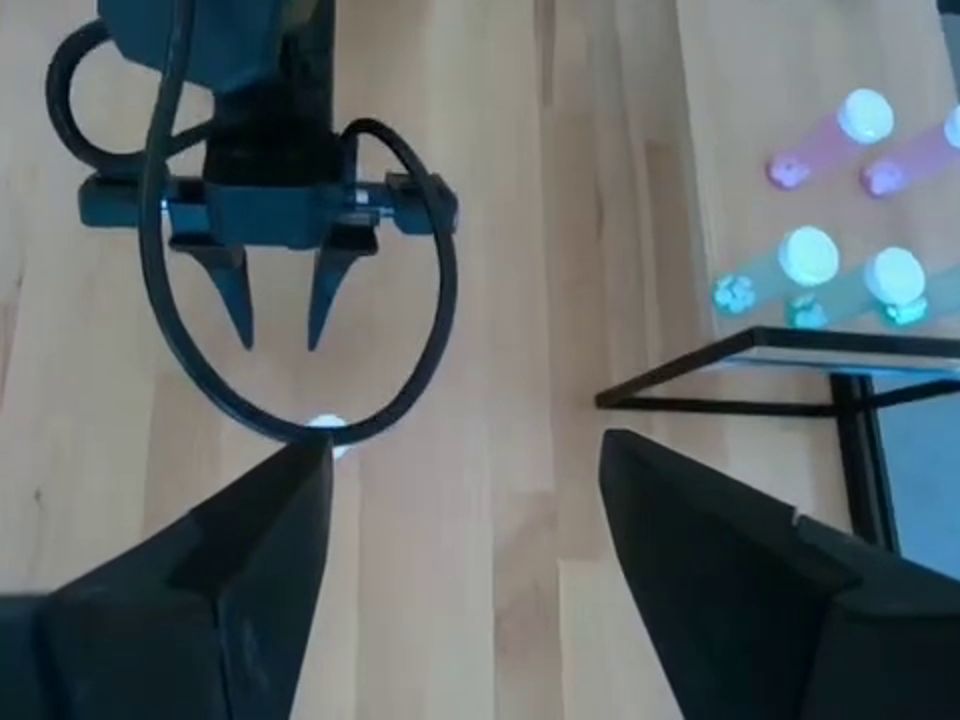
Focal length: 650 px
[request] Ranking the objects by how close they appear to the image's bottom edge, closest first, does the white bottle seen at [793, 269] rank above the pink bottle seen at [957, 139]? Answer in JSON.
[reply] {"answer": "yes"}
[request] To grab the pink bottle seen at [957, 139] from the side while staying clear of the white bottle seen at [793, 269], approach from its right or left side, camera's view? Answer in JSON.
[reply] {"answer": "right"}
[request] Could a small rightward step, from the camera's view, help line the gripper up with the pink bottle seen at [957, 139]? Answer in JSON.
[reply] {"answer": "yes"}
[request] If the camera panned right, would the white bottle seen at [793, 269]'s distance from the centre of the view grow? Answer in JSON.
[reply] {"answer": "no"}
